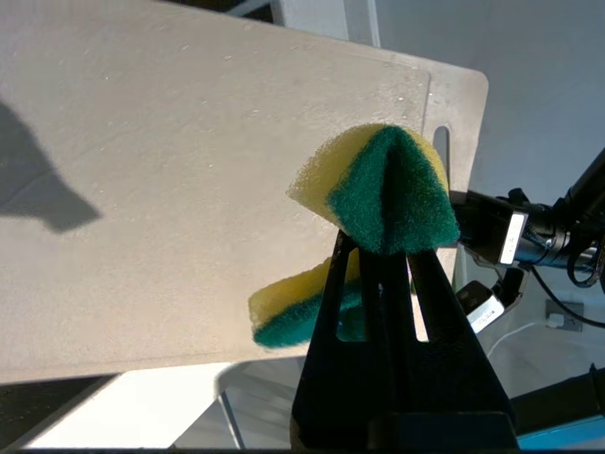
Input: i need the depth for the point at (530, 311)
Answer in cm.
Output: 107.9 cm.
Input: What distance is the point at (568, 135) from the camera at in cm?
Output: 53.1 cm.
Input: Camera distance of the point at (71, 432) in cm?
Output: 33.5 cm.
